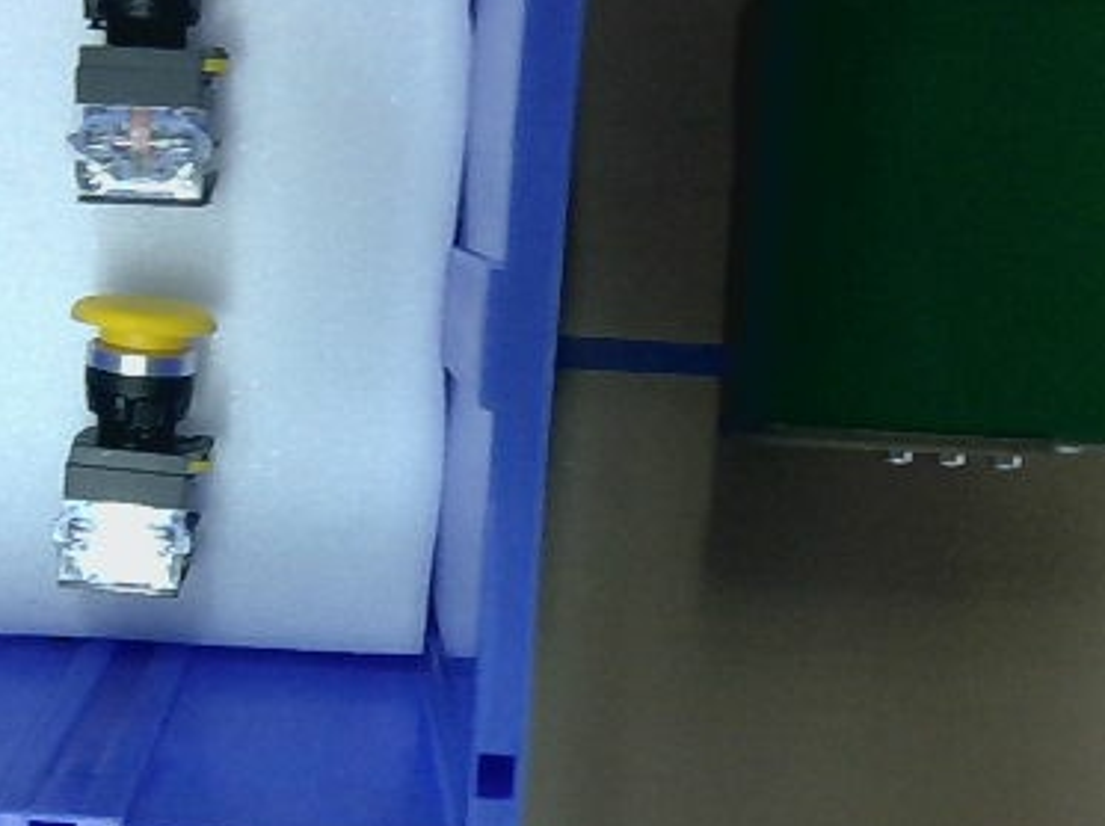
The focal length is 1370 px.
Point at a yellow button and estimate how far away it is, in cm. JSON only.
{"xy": [134, 321], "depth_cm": 35.9}
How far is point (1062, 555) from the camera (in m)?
0.433
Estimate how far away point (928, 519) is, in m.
0.430
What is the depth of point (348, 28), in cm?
37.5
